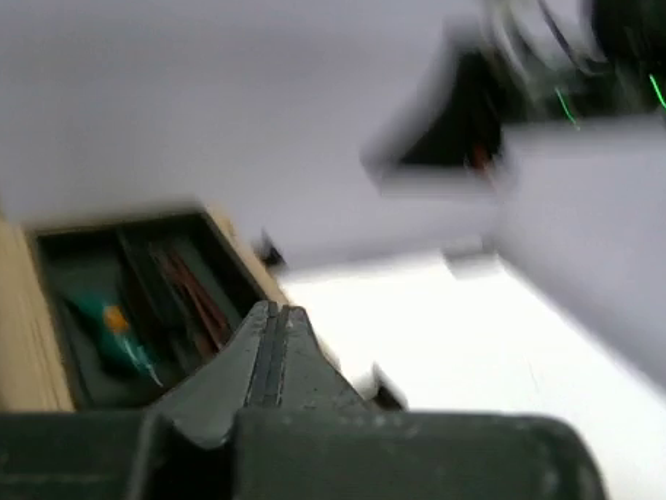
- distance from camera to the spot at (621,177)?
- 37.8 in
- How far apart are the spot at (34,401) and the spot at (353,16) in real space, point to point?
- 23.3 in
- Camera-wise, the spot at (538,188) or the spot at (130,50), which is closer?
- The spot at (130,50)
